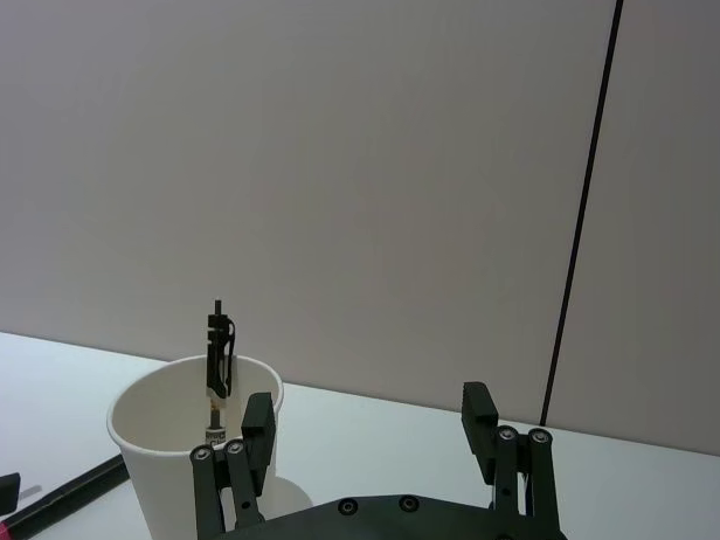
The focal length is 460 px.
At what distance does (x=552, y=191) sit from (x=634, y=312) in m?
0.111

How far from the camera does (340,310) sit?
1.338 ft

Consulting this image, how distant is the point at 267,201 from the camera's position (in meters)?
0.391

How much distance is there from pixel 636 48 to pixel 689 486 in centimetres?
31.4

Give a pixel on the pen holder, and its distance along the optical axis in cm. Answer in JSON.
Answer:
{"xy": [163, 502], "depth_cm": 22.3}

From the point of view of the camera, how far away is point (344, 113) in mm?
348

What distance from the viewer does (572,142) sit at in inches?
12.28

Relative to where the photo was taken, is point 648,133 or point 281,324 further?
point 281,324

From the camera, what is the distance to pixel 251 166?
38.4 centimetres

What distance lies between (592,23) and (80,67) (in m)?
0.407

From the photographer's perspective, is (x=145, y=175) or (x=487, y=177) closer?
(x=487, y=177)

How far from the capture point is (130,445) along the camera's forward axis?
213 mm

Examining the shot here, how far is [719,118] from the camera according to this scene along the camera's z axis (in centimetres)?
28.5

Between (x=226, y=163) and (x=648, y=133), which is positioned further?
(x=226, y=163)

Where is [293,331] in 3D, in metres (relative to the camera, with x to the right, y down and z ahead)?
(-0.061, 0.057, 0.429)

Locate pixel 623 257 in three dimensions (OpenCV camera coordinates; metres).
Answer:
(0.189, -0.009, 0.329)

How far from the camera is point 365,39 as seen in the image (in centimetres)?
32.5

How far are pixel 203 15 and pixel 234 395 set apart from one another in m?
0.286
